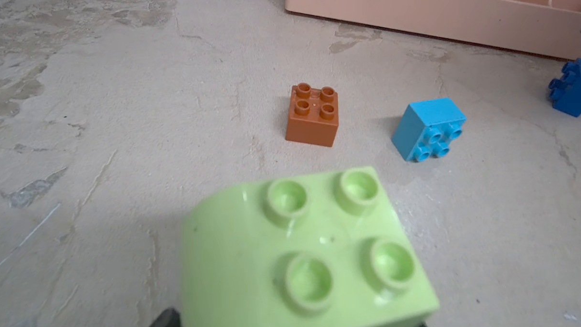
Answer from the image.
**Question:** To bring the light blue brick at (428, 128) toward the brown brick at (312, 115), should the gripper drag it rightward in the image?
**Answer:** no

**Question:** To push the light blue brick at (428, 128) closer to the brown brick at (312, 115), which way in the camera image should the gripper shove it, right or left?
**Answer:** left

**Question:** With sorted(objs, key=lambda o: -o.x), would the pink plastic organizer at (443, 10) appear after or before a detection at the image's centre column?
**Answer:** before

**Question:** Which way, left or right, should you tell someone standing behind the camera and facing the same way to turn so the pink plastic organizer at (443, 10) is straight ahead?
**Answer:** right

